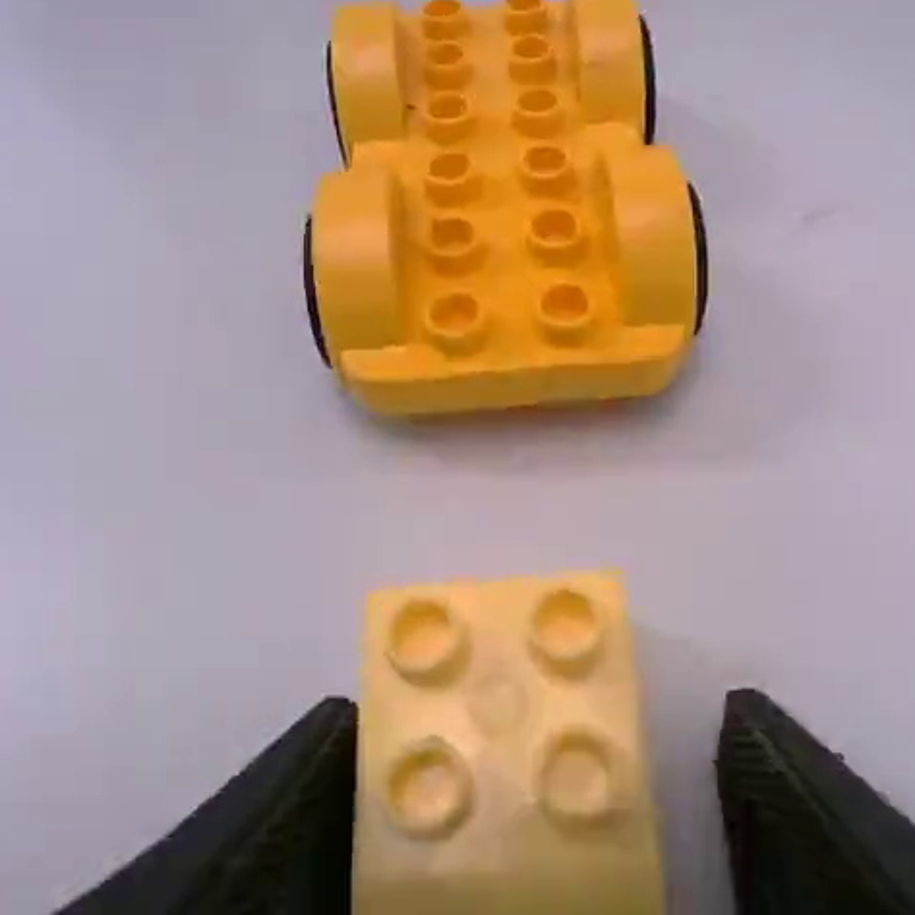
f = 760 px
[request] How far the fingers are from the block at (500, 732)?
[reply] My estimate: 17 mm.
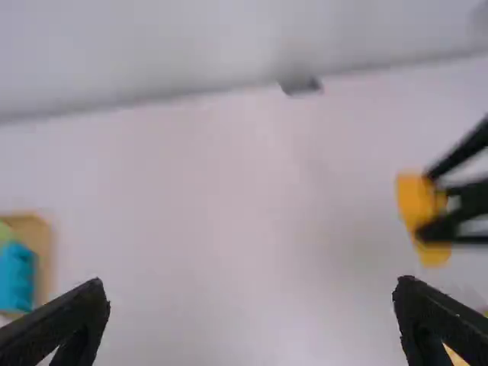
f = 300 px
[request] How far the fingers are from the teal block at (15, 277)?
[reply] My estimate: 276 mm.
